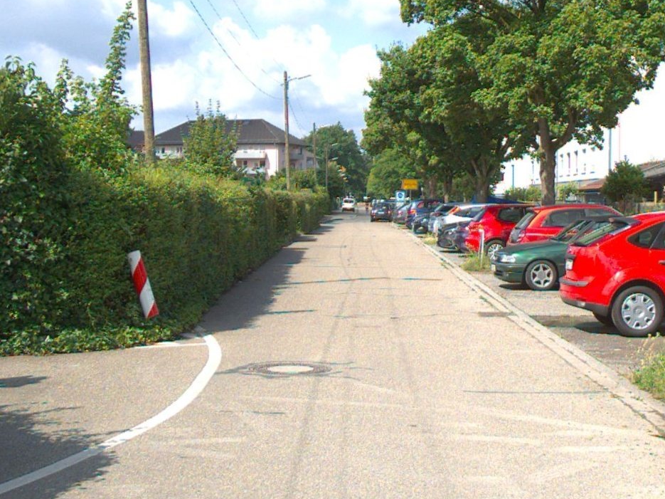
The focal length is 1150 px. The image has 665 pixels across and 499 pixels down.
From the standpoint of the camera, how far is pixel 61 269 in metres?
12.3

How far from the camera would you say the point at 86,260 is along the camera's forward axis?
12.6m

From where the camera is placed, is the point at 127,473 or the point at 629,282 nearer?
the point at 127,473

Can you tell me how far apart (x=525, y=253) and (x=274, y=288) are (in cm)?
465

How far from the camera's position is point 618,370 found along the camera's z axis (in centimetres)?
1074

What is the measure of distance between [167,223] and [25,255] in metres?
2.49

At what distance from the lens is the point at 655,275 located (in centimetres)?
1390

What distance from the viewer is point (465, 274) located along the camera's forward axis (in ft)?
82.3

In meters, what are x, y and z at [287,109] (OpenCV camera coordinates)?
(-2.20, -6.63, 56.87)

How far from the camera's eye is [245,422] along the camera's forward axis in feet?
27.0

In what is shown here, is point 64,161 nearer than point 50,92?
Yes

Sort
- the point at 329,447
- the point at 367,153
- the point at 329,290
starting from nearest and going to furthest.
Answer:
the point at 329,447
the point at 329,290
the point at 367,153

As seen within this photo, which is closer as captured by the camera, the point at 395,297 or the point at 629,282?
the point at 629,282

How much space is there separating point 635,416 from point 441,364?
9.50 ft

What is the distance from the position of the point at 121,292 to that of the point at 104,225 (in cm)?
84

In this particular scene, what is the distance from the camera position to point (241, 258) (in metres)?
23.6

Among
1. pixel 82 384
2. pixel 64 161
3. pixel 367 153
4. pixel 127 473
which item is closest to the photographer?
pixel 127 473

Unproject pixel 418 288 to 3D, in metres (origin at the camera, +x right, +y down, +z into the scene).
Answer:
(1.59, 0.68, 21.15)

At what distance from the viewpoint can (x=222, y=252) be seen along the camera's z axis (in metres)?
19.7

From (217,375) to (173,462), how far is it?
3.36m

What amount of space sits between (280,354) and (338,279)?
11692 millimetres

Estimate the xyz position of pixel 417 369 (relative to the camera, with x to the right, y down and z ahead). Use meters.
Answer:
(0.81, 1.08, 10.93)

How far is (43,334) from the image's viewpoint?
12.1 metres
